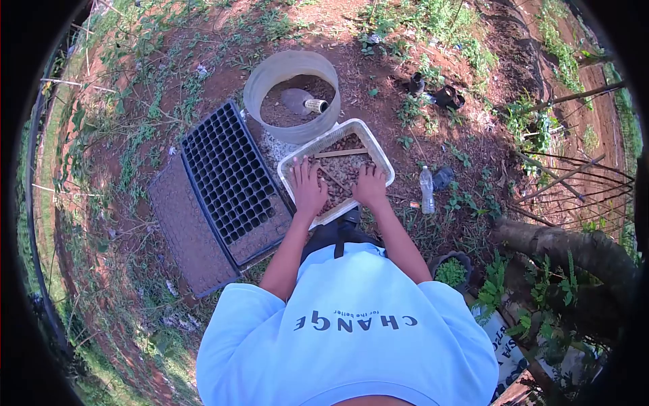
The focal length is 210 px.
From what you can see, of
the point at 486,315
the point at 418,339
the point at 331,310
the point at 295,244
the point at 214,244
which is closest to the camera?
the point at 418,339

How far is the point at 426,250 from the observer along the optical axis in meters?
1.300

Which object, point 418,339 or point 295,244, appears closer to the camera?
point 418,339

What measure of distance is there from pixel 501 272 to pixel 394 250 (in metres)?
0.911

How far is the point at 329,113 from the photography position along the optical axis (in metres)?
0.498

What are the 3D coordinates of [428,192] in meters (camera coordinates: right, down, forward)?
(0.631, -0.080, 1.265)

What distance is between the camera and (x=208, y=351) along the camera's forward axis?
0.167 metres

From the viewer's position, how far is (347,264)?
1.330 feet

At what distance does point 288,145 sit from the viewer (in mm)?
659

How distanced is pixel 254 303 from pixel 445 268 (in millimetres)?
1146

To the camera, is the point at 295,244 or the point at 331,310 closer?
the point at 331,310

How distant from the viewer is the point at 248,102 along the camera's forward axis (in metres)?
0.465

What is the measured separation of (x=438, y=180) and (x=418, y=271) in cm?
110.7

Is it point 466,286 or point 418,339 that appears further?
point 466,286

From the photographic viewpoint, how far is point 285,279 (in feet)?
1.342

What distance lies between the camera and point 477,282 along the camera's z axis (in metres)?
1.161

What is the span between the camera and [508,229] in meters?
1.002

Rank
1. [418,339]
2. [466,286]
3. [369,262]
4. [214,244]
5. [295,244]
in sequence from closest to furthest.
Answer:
[418,339] → [369,262] → [295,244] → [214,244] → [466,286]

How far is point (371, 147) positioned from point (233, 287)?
1.695ft

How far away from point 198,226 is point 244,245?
0.206m

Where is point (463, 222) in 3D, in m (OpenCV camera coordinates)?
(0.923, 0.126, 1.255)

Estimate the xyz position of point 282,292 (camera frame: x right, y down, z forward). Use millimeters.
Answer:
(-101, 178, 387)

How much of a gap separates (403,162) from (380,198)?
961 millimetres
